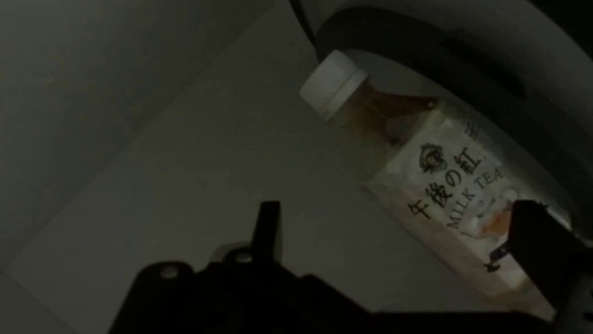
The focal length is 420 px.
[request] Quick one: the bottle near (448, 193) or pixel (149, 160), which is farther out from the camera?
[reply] pixel (149, 160)
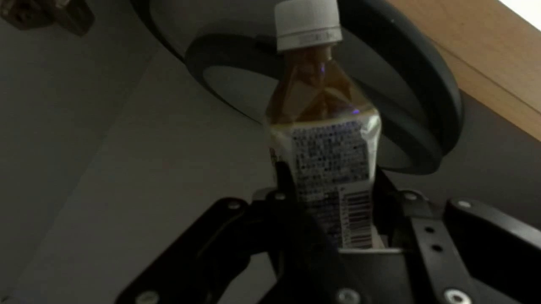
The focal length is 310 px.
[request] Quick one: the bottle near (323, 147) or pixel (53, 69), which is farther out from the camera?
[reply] pixel (53, 69)
